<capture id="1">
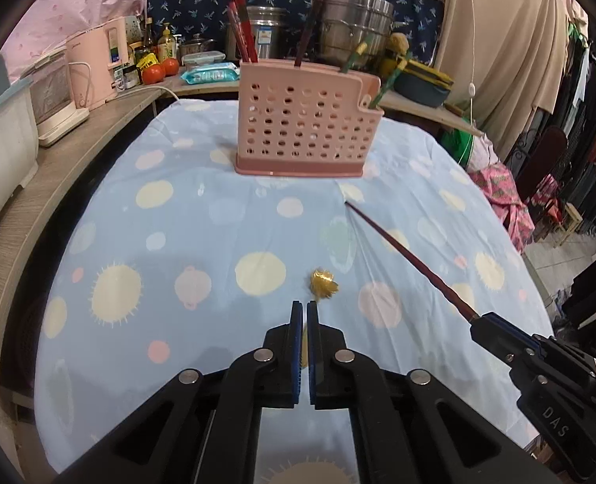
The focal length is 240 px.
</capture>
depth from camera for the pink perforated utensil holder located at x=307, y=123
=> About 26.2 centimetres.
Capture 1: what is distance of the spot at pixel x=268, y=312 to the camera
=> About 19.6 centimetres.
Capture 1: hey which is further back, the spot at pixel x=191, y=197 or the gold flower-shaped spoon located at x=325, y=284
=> The spot at pixel x=191, y=197.
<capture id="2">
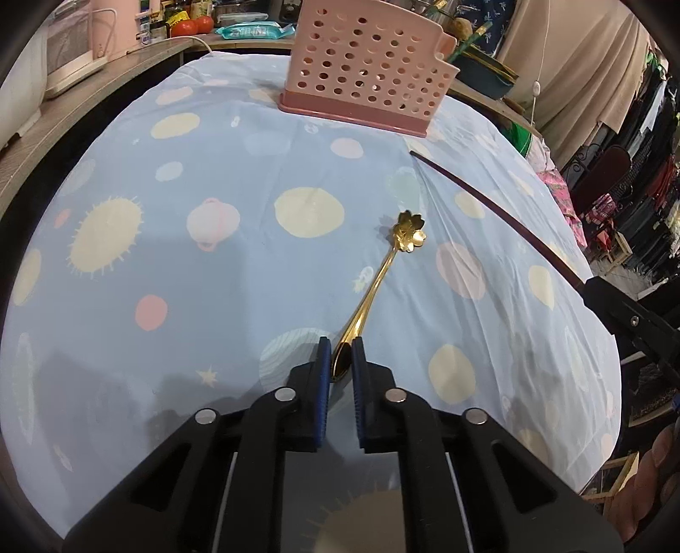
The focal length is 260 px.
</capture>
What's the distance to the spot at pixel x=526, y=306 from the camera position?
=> About 17.7 centimetres.
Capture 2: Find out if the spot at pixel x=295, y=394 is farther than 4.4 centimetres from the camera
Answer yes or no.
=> Yes.
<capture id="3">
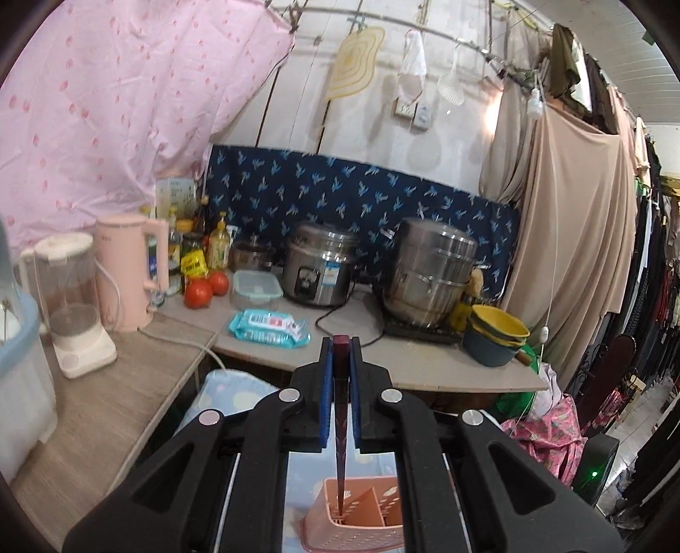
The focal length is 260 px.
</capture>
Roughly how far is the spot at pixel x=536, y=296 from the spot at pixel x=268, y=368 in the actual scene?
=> About 117.8 centimetres.
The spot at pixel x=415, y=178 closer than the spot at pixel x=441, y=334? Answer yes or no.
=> No.
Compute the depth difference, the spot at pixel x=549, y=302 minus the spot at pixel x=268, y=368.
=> About 42.7 centimetres.
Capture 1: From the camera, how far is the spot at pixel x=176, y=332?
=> About 17.1 centimetres.
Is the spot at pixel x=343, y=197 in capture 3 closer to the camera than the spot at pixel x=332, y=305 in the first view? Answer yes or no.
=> No.
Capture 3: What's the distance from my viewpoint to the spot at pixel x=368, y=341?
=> About 74.2 centimetres.
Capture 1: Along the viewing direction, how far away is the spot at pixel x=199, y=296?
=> About 19.5 centimetres.
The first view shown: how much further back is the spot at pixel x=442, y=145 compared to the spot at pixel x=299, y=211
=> About 57.3 centimetres.
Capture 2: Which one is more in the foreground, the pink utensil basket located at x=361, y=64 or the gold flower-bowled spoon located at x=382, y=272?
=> The gold flower-bowled spoon.
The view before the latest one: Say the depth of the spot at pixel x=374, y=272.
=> About 15.6 centimetres.
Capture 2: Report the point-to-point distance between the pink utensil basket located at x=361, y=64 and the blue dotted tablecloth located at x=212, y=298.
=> About 24.7 centimetres.
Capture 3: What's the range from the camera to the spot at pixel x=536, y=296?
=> About 98.8 centimetres.
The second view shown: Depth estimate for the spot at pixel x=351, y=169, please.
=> About 20.3 centimetres.
